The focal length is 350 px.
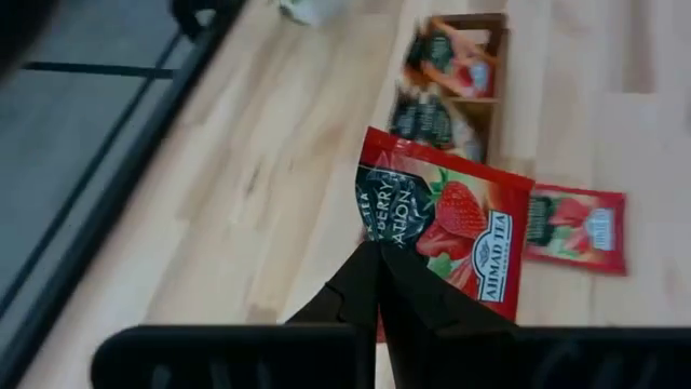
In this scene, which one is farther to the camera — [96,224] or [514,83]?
[96,224]

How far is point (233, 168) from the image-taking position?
37.2 centimetres

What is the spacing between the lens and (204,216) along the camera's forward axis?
35.2 centimetres

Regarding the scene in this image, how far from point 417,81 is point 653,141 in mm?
196

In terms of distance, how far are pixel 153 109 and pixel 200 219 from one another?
0.170 m

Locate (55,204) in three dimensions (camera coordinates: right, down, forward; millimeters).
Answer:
(-1424, 34, 1689)

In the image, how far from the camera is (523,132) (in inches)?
12.18

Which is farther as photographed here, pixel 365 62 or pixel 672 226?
pixel 365 62

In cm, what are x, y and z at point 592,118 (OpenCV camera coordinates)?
(21.1, -6.8, 29.9)

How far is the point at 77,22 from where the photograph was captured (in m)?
2.479

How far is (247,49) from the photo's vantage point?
0.459 metres

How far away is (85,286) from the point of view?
348 mm

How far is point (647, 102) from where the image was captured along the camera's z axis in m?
0.293

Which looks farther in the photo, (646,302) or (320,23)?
(320,23)

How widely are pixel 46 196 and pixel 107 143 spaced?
0.381 metres

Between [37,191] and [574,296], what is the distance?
90.73 inches

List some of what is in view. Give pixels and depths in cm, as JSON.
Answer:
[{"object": "red strawberry tea sachet", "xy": [454, 232], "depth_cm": 11.8}]

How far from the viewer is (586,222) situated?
0.258 meters
